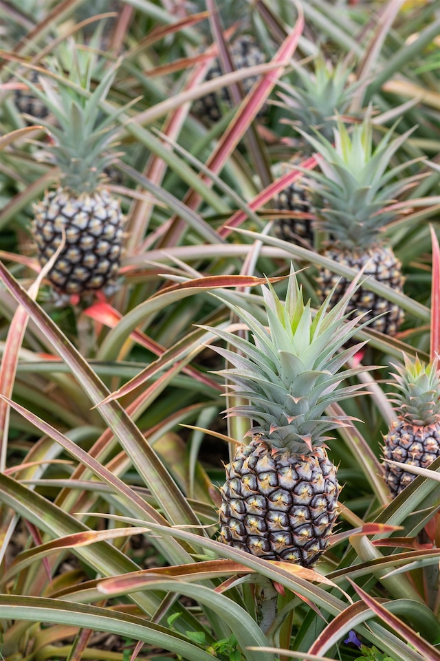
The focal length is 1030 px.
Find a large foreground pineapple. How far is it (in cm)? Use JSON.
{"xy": [285, 427], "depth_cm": 105.6}
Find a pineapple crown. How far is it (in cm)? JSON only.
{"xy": [292, 368], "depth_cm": 103.3}
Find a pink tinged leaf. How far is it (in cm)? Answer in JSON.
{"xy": [249, 109], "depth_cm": 171.2}
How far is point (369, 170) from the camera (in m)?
1.399
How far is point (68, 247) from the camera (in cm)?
146.6
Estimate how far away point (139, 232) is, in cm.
171.2
